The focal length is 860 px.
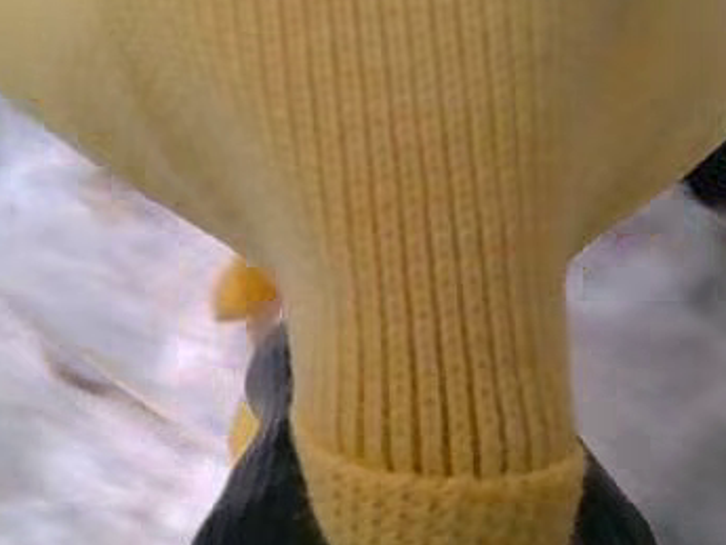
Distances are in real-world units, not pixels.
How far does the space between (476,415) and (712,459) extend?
91.9 cm

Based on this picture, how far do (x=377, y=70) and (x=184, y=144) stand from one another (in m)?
0.02

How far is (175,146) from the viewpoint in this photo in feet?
0.23

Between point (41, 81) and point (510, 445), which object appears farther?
point (41, 81)

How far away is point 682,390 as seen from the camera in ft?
3.04

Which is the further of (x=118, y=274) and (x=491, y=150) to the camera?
(x=118, y=274)

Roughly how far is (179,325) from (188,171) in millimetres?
932

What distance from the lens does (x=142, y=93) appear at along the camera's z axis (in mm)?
68

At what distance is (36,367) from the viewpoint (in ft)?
3.08

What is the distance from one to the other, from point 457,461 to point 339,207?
0.73 inches

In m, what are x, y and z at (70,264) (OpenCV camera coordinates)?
(-0.351, -0.009, 1.035)

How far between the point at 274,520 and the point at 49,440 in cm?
89.2

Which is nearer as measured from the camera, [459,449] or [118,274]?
[459,449]

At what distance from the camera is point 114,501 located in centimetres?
84.4

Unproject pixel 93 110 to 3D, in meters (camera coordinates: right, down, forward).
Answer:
(-0.023, -0.014, 0.076)

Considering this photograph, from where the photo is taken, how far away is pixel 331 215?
2.28 inches

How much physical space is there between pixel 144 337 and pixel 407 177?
0.95m

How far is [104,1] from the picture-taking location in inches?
2.60

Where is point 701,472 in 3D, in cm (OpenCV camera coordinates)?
(35.3, 20.9, 87.0)

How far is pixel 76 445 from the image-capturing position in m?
0.88

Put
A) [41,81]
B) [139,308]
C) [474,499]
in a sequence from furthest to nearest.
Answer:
1. [139,308]
2. [41,81]
3. [474,499]

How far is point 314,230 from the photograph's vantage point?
2.32 inches

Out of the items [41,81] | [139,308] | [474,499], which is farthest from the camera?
[139,308]
